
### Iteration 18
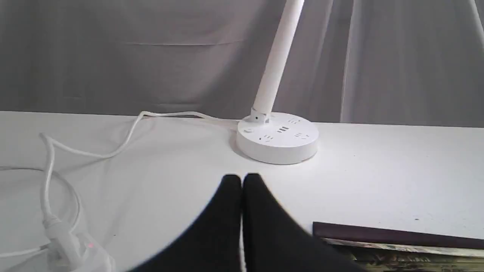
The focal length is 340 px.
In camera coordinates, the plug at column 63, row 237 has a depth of 31.6 centimetres.

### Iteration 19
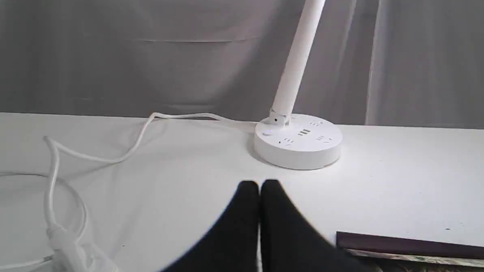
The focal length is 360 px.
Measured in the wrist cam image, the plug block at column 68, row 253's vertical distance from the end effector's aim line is 14.7 centimetres down.
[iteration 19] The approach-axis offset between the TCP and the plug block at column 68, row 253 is 15.4 centimetres.
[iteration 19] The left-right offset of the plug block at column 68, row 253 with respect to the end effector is 16.0 centimetres to the left.
